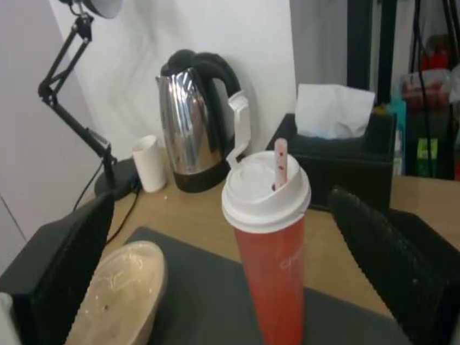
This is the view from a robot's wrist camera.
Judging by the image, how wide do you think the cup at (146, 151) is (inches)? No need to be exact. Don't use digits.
three inches
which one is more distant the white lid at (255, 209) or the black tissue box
the black tissue box
